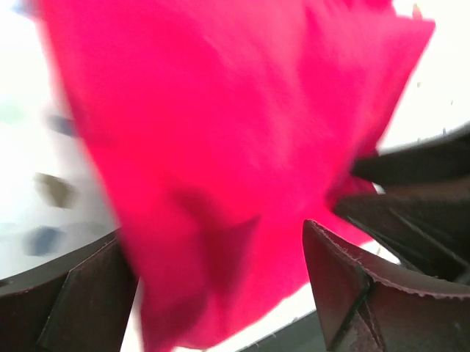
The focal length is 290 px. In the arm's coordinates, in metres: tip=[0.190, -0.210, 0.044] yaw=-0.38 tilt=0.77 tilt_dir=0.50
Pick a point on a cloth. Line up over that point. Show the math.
Cloth: at (225, 115)
Spot straight below the gripper: (213, 217)
Gap right in the image ≈ 0.008 m
Gap up in the image ≈ 0.055 m
Image right, in the arm's axes = (cos(yaw), sin(yaw)) = (cos(-0.38), sin(-0.38)) = (0.929, -0.371)
Image up, in the arm's axes = (-sin(yaw), cos(yaw)) = (0.371, 0.929)
Move = gap right * image right + gap up * image up = 0.008 * (0.929, -0.371) + 0.055 * (0.371, 0.929) = (0.028, 0.048) m
New position = tip + move = (0.190, -0.210) + (0.028, 0.048) = (0.218, -0.162) m
Distance to move = sqrt(0.028^2 + 0.048^2) = 0.056 m
Lined up to begin with (within 0.02 m)? 0.056 >= 0.02, so no
